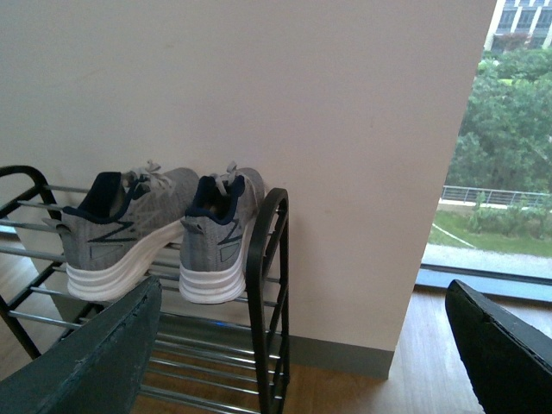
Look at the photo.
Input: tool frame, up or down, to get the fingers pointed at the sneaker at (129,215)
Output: down
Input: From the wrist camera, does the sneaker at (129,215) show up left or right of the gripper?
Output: left
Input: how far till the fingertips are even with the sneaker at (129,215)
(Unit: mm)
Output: 263
